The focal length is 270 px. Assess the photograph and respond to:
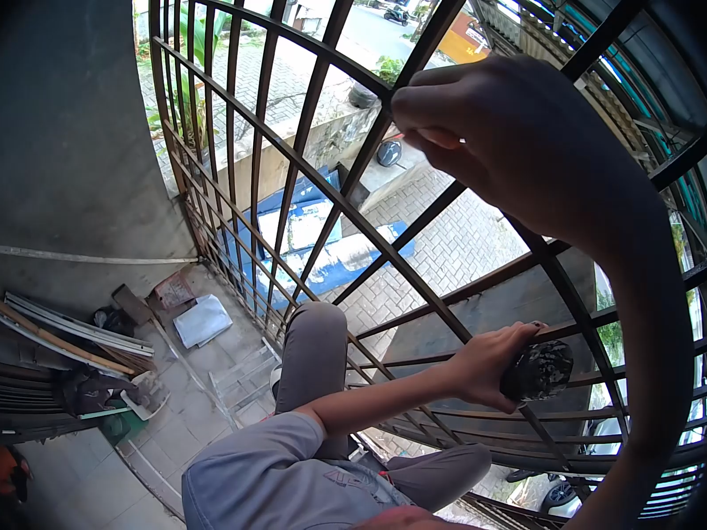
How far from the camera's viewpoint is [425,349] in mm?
1682

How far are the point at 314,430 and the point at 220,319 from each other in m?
1.568

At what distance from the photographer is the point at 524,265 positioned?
0.823 feet

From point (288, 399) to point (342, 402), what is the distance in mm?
157

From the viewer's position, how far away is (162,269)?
4.991ft

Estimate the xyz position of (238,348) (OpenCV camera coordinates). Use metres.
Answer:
(-0.809, 0.589, 1.732)

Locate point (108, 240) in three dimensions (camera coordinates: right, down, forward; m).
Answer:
(-1.189, -0.125, 0.916)

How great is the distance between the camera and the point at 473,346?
356 mm

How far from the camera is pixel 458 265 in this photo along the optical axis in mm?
3073

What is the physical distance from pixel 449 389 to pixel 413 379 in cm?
5.6

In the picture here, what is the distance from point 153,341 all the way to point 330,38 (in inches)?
74.73

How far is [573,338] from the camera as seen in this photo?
27.4 cm

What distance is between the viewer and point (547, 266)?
0.222 metres

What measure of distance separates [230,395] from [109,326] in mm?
955

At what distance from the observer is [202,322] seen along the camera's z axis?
64.86 inches

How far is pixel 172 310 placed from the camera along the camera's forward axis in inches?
63.07

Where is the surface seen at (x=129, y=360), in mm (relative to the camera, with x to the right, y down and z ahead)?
(-1382, 590, 1176)
